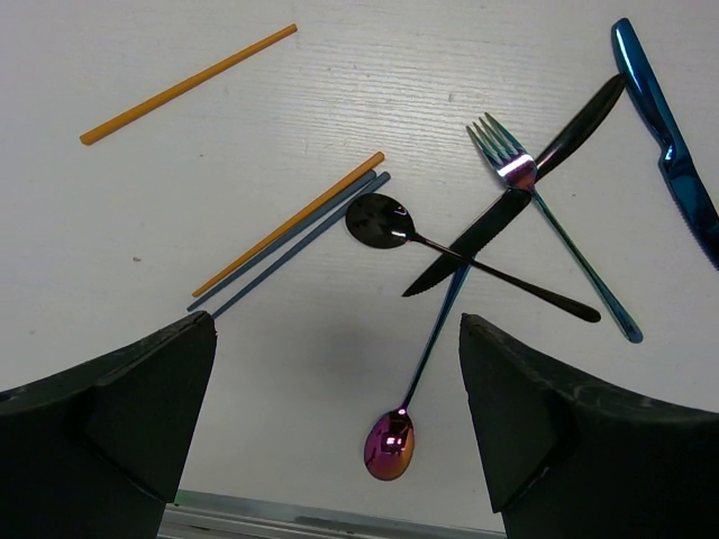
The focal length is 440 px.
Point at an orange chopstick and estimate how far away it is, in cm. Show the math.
Position in the image: (110, 126)
Endpoints: (82, 141), (295, 25)
Span in pixels = sqrt((295 - 82)**2 + (141 - 25)**2) = 243 px
Actual span ~ 18.9 cm
Distance = focal length * actual span / span in pixels = 440 * 18.9 / 243 = 34.2 cm
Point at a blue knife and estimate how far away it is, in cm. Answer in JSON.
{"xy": [677, 168], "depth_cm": 31.1}
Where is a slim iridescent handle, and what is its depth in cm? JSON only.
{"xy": [630, 330], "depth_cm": 33.6}
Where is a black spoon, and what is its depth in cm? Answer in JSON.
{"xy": [378, 219], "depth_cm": 32.1}
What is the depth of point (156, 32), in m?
0.327
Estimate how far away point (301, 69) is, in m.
0.323
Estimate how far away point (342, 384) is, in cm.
36.5
